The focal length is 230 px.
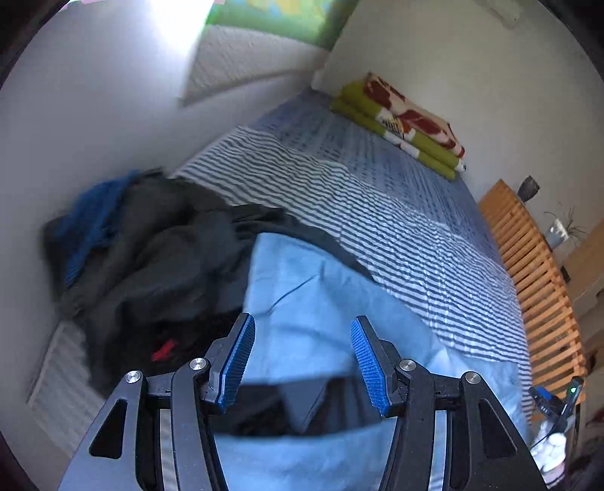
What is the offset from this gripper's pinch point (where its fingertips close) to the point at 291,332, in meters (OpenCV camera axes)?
(-0.012, 0.057, 0.143)

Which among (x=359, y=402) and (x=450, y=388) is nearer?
(x=450, y=388)

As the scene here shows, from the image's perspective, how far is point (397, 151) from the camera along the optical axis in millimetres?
1118

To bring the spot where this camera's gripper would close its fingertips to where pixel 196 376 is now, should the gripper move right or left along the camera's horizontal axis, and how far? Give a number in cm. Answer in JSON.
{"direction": "left", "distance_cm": 3.7}

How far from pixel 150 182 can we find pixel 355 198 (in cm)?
54.7

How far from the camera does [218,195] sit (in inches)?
17.72

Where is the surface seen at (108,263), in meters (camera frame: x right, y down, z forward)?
(-0.268, 0.009, 0.240)

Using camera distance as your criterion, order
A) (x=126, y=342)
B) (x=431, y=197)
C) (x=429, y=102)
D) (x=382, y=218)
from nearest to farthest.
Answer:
(x=126, y=342), (x=382, y=218), (x=431, y=197), (x=429, y=102)

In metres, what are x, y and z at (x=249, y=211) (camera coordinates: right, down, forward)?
(-0.103, -0.091, 0.444)

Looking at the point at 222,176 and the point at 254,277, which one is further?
the point at 222,176

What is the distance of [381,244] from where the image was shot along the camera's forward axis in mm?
586

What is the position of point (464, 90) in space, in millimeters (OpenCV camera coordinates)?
(1153, -1175, 999)

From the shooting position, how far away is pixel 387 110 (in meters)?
1.03

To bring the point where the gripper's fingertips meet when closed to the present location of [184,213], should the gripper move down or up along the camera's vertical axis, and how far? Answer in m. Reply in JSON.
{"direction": "up", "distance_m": 0.109}

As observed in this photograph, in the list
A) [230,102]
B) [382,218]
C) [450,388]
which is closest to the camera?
[450,388]

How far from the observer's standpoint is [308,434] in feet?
0.71

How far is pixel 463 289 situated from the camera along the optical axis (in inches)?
24.15

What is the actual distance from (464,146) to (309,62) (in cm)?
129.6

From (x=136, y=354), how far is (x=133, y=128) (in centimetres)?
33.8

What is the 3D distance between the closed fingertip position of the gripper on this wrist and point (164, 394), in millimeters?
86

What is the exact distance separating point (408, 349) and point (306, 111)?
115.2cm

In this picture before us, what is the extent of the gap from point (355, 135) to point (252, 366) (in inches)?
44.35

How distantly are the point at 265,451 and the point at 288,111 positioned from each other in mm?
1190

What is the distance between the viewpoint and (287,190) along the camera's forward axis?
1.908 feet

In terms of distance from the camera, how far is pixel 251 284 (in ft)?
1.00

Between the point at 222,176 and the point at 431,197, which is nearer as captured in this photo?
the point at 222,176

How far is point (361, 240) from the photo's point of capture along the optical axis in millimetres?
568
